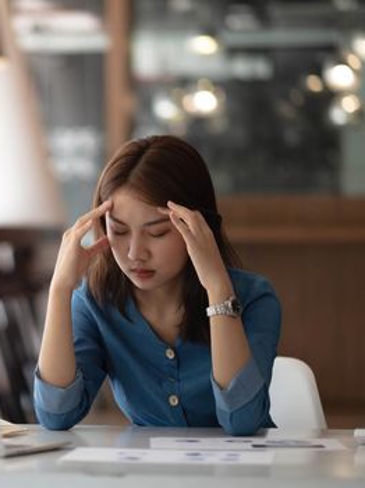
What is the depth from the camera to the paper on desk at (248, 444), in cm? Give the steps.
Edge pixels: (150, 443), (341, 443)
Real span across the line of sight: about 26.3 cm
Span in the image = 341 - 150 = 191 px
Focal length: about 1510 px
Depth = focal length * real span / span in the image = 1510 * 26.3 / 191 = 207.9 cm
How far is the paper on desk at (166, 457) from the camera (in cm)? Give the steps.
Edge pixels: (65, 454), (274, 458)
Real span across the line of sight: about 26.3 cm
Span in the image = sqrt((274 - 65)^2 + (458 - 454)^2) = 209 px
Depth = focal length * real span / span in the image = 1510 * 26.3 / 209 = 190.0 cm
